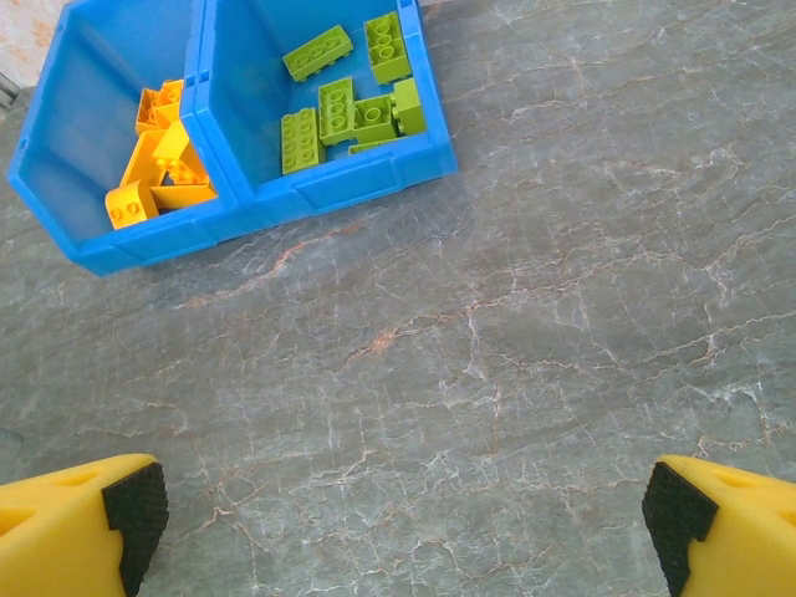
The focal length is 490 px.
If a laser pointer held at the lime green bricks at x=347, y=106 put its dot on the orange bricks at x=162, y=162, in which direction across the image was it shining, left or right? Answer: Left.
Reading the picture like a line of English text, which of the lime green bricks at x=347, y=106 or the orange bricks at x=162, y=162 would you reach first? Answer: The orange bricks.
